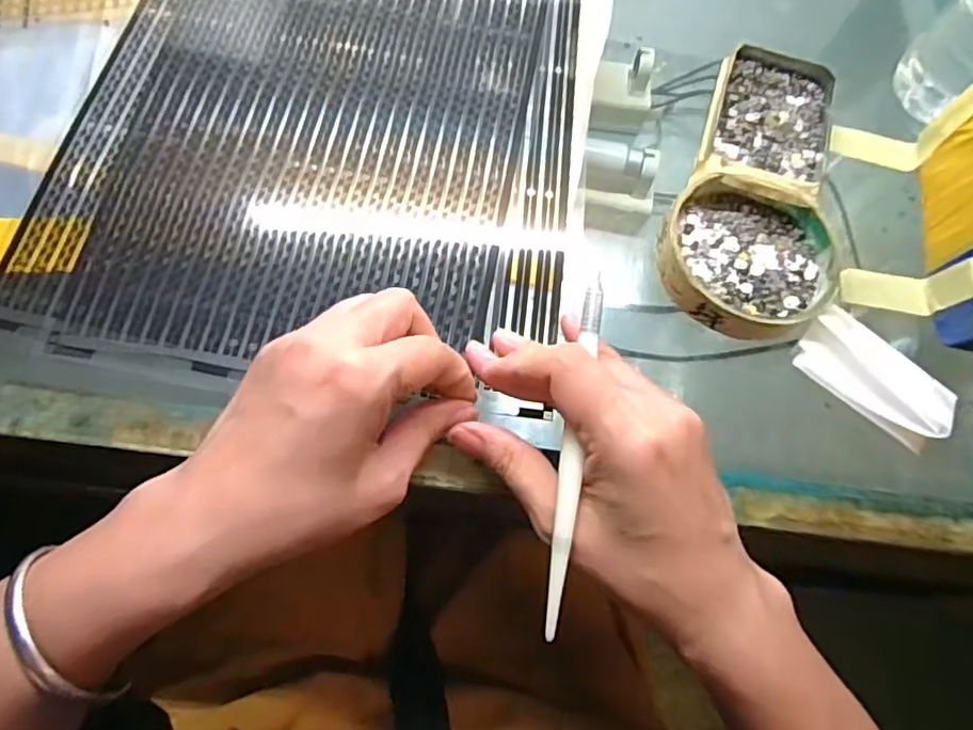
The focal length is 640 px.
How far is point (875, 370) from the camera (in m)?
0.28
